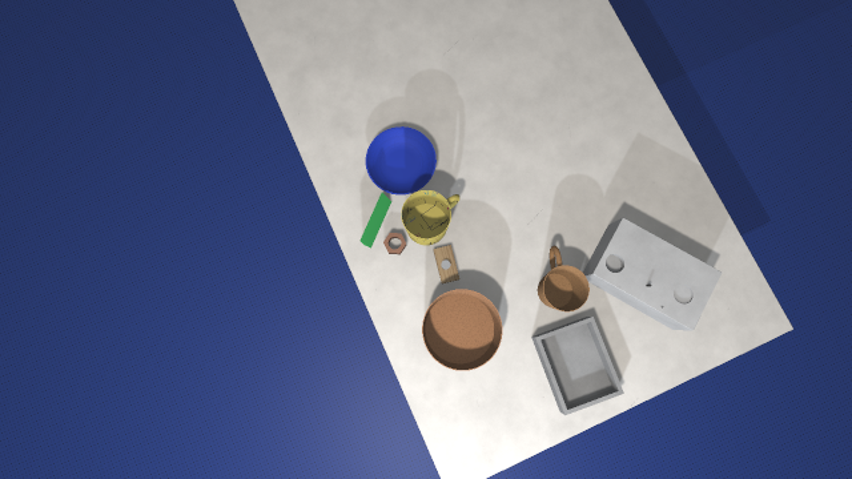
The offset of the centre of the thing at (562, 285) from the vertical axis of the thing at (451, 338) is 196mm.
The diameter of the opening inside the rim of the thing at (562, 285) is 79mm.
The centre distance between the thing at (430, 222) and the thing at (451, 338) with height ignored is 209mm.
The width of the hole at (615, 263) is 34mm.
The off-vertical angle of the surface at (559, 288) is 90 deg.
